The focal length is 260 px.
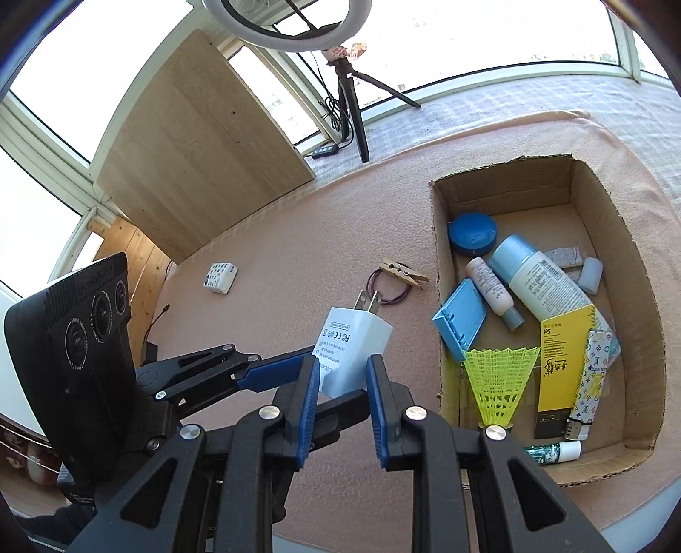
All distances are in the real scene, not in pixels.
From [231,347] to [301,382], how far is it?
0.087 metres

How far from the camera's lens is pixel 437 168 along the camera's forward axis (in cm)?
32.2

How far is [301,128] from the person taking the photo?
0.524 m

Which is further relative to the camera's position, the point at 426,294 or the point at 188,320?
the point at 188,320

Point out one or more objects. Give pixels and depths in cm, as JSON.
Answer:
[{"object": "pink mat", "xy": [264, 255], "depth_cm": 44.6}, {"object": "blue round tin", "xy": [473, 233], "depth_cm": 22.8}, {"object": "cardboard box", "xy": [443, 263], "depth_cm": 19.9}, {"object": "small white tile", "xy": [218, 279], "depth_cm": 44.5}, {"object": "yellow shuttlecock", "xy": [495, 382], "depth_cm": 14.9}, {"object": "white power adapter", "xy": [351, 352], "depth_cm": 12.3}]

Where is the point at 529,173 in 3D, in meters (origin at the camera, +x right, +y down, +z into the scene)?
(0.183, -0.119, 0.187)

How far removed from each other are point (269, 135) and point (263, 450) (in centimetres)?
49.9

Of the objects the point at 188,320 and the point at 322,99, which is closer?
the point at 322,99

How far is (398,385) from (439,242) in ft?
0.473

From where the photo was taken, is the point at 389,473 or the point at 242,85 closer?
the point at 389,473

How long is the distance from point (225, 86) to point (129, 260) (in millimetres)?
638

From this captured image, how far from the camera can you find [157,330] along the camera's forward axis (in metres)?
0.616

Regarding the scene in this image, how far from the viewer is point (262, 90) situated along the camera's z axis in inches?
17.00

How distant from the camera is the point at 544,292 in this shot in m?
0.160

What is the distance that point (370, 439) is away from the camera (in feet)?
0.714

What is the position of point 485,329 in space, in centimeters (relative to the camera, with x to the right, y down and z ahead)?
(12.5, 3.0, 20.4)

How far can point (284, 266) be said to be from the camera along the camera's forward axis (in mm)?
399

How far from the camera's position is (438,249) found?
0.648 feet
